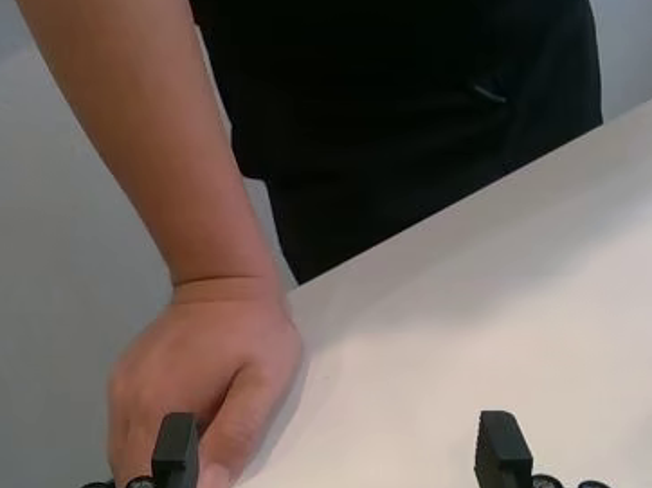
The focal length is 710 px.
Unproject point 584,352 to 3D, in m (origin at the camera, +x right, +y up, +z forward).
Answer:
(0.107, -0.045, 0.296)

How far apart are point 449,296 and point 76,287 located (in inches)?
41.80

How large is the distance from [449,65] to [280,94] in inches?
4.67

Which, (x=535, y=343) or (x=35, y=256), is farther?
(x=35, y=256)

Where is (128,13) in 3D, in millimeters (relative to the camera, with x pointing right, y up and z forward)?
(-87, 102, 309)

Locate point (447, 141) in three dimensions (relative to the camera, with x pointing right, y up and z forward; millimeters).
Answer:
(88, 74, 518)

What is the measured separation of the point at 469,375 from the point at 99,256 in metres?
1.078

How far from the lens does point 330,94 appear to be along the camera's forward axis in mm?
492

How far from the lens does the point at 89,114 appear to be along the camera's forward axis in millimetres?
324

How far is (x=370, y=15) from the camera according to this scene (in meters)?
0.445

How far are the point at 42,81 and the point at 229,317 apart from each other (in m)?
0.956

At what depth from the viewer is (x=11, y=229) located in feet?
3.934

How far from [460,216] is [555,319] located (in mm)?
109

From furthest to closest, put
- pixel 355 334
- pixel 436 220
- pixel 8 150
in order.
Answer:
pixel 8 150 → pixel 436 220 → pixel 355 334

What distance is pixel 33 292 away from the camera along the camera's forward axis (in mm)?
1255

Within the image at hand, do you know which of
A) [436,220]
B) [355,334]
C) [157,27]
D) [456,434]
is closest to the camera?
[456,434]

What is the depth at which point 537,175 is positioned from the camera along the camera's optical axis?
42.1 centimetres

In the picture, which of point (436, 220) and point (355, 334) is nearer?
point (355, 334)

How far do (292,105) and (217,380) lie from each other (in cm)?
25.8

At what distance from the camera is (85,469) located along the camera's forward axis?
144.2 cm

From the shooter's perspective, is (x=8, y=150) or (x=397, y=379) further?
(x=8, y=150)

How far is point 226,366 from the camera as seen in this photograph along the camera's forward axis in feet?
1.007

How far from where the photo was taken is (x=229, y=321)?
0.318 metres
